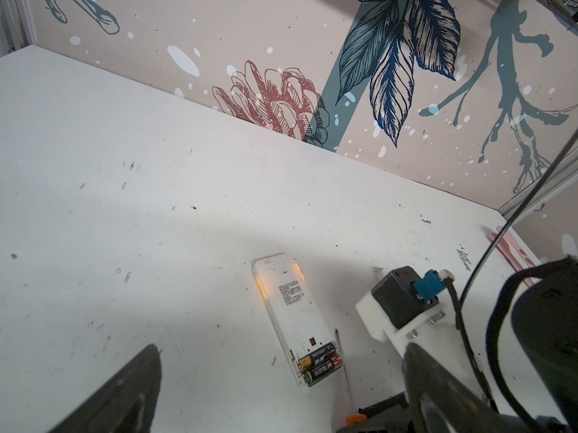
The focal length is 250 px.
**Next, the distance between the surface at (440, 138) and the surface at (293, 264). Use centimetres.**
approx. 53.4 centimetres

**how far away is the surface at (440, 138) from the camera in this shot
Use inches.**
approx. 24.2 inches

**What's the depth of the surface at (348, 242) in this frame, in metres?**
approx. 0.392 metres

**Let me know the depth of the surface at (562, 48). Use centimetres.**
approx. 49.6 centimetres

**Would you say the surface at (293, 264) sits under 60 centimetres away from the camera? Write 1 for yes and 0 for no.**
1

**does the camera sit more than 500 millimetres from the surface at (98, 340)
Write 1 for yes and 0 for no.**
0

